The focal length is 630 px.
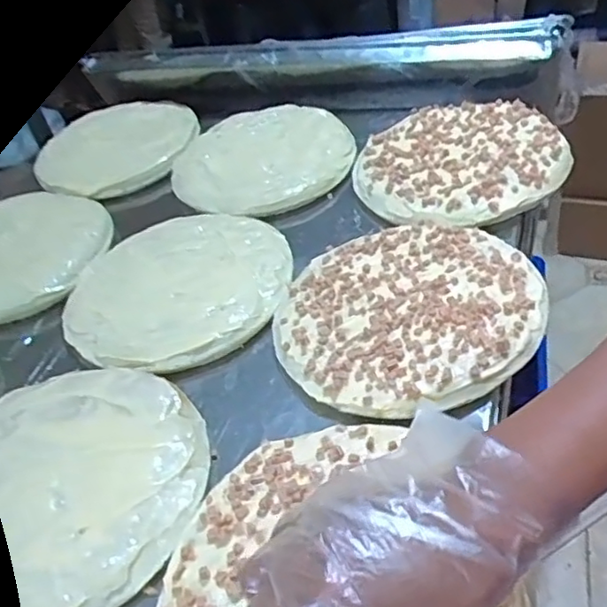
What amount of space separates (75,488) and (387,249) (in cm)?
30.1

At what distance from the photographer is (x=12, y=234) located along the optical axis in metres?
0.646

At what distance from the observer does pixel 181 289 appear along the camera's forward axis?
542mm

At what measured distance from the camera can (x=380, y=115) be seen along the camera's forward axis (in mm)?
743

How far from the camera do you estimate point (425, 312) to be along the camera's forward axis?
466 mm

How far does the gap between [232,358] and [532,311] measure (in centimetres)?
23.1

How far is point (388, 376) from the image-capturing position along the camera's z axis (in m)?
0.432

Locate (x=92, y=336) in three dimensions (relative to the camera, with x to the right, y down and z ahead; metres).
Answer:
(-0.177, 0.028, 0.523)

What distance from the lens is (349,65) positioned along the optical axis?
2.399ft

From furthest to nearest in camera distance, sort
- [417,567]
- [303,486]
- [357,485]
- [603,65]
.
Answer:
[603,65] → [303,486] → [357,485] → [417,567]

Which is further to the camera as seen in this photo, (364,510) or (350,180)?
(350,180)

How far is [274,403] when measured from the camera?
462 mm

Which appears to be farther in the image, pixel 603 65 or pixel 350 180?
pixel 603 65

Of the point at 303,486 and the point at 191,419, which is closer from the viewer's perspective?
the point at 303,486

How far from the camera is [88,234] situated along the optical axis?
2.061ft

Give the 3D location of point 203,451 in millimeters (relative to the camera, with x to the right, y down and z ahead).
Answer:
(-68, 102, 429)

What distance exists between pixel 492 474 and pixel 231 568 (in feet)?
0.541

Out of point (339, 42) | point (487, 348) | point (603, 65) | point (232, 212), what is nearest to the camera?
point (487, 348)

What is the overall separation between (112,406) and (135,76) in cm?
51.0

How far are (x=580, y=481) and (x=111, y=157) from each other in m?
0.608

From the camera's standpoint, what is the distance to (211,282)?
0.541 meters

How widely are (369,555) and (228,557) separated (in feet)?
0.437

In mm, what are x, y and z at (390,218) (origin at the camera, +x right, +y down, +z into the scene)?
(80, -79, 577)
